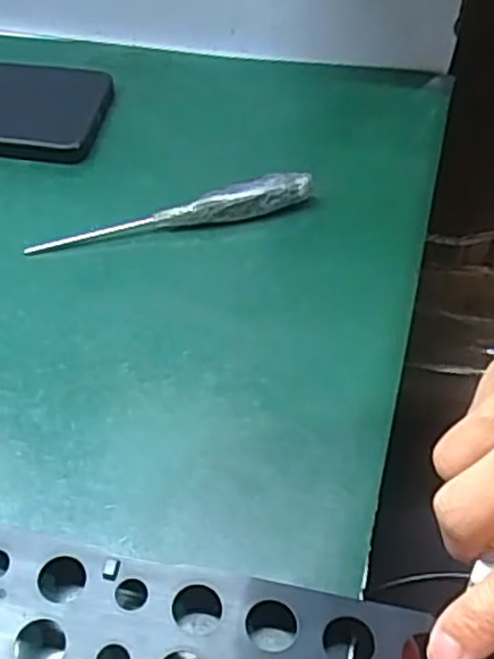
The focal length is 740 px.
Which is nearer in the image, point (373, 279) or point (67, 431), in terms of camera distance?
point (67, 431)

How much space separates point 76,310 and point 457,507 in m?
0.207

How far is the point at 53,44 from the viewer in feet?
1.642

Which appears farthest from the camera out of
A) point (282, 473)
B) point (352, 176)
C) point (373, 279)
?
point (352, 176)

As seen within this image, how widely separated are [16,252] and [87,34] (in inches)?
7.64

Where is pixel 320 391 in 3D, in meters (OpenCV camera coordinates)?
(0.032, 0.029, 0.339)

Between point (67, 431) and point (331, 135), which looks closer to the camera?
point (67, 431)

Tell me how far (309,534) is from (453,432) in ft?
0.241

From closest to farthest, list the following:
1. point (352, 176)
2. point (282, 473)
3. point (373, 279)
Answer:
point (282, 473), point (373, 279), point (352, 176)

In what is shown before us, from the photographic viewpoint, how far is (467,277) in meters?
0.669

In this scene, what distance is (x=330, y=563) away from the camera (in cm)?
28.6

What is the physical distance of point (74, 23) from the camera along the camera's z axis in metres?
0.497

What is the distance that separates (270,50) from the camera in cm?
49.1

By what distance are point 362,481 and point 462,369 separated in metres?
0.475

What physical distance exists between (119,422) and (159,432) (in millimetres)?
19

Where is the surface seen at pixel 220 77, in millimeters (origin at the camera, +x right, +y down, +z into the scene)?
(-19, -159, 490)

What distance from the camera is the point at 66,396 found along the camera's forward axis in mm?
331

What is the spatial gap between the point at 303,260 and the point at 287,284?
19mm

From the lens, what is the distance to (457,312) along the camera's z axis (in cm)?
69.2

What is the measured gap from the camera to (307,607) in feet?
0.841

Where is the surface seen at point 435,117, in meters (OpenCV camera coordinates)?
(0.108, -0.122, 0.458)

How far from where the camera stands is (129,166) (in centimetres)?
43.5

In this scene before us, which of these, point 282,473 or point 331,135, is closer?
point 282,473
